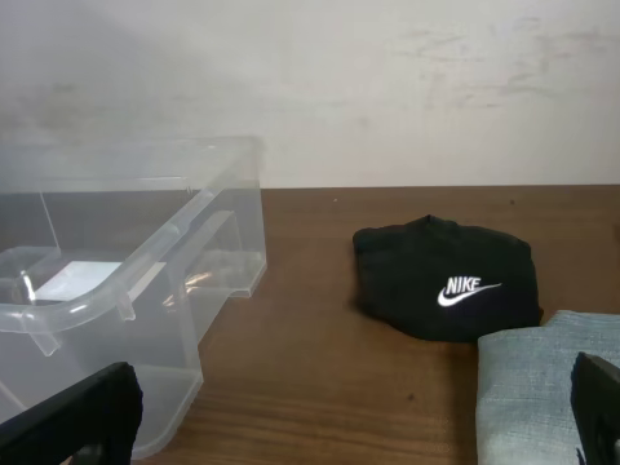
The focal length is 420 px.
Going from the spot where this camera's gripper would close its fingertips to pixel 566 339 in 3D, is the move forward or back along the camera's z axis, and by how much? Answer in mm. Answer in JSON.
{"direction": "forward", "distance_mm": 141}

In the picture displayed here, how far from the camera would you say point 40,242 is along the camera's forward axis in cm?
50.9

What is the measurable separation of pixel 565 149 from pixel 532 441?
438mm

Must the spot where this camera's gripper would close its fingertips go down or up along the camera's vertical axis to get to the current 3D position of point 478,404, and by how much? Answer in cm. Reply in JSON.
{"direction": "down", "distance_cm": 7.0}

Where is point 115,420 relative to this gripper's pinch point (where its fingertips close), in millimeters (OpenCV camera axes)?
(-43, 1, -14)

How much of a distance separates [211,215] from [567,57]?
449 millimetres

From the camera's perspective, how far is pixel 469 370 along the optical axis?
0.31 m

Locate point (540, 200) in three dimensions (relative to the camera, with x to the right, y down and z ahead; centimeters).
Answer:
(30.2, -4.1, 52.6)

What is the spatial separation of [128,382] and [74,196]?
0.43 meters

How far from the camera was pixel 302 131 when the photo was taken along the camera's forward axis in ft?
1.95

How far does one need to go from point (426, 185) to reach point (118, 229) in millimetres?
403

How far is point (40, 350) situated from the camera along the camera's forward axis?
0.693 feet

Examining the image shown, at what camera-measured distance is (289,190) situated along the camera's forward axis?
0.65 meters

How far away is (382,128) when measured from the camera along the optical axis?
0.56 m

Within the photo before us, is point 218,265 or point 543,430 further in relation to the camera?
point 218,265

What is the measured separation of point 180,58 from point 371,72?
0.26 meters

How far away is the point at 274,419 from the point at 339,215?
12.26 inches

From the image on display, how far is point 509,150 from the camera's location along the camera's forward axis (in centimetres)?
54.2

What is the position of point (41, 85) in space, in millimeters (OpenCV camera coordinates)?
(-403, -222, 655)

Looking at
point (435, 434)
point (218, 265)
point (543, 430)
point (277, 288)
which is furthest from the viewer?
point (277, 288)

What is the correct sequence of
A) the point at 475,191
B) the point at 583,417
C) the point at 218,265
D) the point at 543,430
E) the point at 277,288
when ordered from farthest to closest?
the point at 475,191 > the point at 277,288 > the point at 218,265 > the point at 543,430 > the point at 583,417

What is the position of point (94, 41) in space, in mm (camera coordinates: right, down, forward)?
(-297, -265, 598)

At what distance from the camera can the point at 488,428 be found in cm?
22.9

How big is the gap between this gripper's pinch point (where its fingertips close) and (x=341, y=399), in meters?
0.22

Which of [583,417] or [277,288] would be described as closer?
[583,417]

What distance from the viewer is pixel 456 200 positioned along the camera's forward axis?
555mm

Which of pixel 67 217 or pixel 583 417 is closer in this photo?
pixel 583 417
